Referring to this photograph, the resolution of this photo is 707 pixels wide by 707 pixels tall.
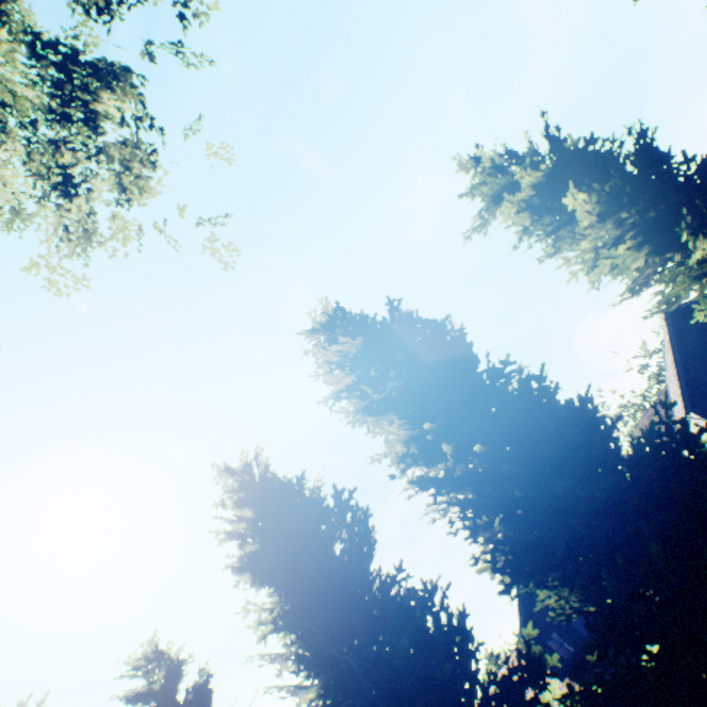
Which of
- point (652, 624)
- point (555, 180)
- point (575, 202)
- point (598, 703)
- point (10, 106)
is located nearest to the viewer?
point (652, 624)

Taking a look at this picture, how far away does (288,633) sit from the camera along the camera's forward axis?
10.0 m

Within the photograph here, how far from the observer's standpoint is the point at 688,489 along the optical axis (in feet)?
21.3

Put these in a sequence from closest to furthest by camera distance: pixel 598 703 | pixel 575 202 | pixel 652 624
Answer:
pixel 652 624
pixel 598 703
pixel 575 202

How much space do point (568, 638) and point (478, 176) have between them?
102 feet

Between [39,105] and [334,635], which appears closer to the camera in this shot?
[39,105]

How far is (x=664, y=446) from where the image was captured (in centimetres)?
671

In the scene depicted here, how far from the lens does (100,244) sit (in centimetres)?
1024

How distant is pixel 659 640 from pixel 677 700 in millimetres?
1533

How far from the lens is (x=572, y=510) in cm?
728

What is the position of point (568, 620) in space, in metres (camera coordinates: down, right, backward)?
(3.33, 2.68, -5.68)

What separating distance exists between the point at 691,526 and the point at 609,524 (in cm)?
123

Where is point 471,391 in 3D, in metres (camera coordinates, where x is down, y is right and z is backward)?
(0.73, 2.25, -8.81)

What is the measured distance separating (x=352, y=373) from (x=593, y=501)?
5953mm

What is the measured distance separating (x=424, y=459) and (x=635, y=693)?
4807mm

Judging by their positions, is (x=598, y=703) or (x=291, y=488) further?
(x=291, y=488)

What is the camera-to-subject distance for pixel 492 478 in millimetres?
8548

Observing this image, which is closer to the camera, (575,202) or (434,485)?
(434,485)

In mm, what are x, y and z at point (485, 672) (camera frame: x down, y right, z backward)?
(6374, 2640, -9072)

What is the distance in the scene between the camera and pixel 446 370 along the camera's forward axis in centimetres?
985

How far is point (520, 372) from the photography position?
31.2ft

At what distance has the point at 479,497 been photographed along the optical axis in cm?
841

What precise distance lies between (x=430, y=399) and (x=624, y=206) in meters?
5.90
